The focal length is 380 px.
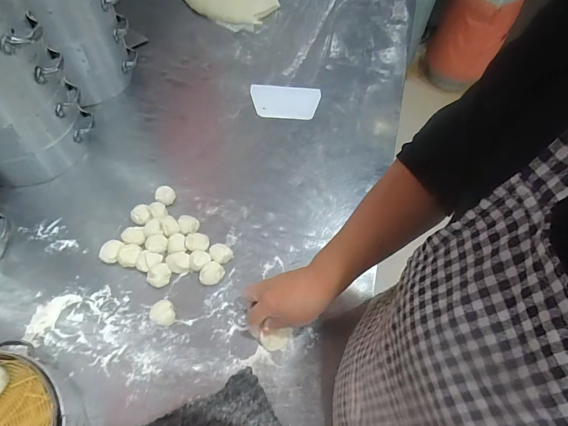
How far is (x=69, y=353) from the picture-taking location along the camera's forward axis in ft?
1.66

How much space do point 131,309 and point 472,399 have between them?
0.47 metres

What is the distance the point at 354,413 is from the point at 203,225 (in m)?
0.38

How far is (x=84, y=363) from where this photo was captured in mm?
499

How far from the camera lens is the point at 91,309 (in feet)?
1.77

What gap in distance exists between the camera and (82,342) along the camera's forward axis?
51.4cm

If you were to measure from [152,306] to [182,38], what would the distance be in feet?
2.16

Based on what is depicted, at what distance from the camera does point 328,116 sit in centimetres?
79.2

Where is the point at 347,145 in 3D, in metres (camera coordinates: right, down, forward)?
(0.125, -0.134, 0.745)

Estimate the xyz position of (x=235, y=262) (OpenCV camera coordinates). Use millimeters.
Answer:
(-76, 77, 592)

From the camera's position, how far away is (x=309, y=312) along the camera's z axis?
1.561 feet

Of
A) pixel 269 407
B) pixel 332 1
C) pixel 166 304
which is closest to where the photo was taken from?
pixel 269 407

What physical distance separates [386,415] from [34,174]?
2.111 feet

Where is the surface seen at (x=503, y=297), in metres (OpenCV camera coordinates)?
(0.120, 0.046, 0.207)

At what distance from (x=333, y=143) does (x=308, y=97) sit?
0.463 ft

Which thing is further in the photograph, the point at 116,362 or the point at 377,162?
the point at 377,162

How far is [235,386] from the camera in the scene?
0.49 metres

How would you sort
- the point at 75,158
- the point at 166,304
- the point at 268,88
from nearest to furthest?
1. the point at 166,304
2. the point at 75,158
3. the point at 268,88

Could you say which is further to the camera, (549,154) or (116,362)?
(116,362)

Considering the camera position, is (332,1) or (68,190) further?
(332,1)

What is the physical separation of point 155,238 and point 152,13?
1.997ft

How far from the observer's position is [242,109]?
76.9 cm

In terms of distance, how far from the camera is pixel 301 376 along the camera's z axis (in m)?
0.51
